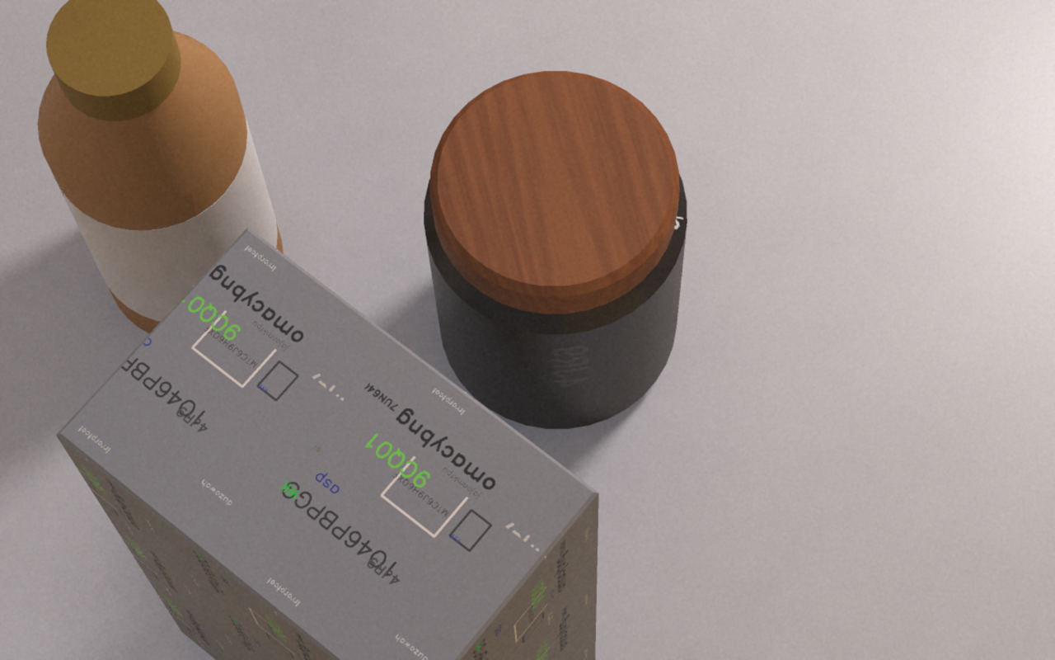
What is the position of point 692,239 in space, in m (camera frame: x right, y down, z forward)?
(0.048, -0.026, 0.671)

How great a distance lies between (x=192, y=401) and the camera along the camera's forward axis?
0.48 meters

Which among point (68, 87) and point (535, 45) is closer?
point (68, 87)

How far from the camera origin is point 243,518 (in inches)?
18.55

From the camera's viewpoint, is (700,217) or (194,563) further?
(700,217)

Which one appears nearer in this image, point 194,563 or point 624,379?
point 194,563

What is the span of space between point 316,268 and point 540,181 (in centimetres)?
11.9

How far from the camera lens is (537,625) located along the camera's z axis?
0.51 m

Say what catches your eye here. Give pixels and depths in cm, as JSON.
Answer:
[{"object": "jar", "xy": [556, 247], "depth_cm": 56.5}]

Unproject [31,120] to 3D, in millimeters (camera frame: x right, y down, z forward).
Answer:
(-147, -62, 690)

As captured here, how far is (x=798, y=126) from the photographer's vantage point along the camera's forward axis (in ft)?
2.24

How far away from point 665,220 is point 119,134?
134 millimetres

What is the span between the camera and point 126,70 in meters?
0.55

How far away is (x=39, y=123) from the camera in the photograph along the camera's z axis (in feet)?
1.92

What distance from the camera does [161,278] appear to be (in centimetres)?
61.9

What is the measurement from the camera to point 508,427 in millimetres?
477

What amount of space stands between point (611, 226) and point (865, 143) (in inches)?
5.58

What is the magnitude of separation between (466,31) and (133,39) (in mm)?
167
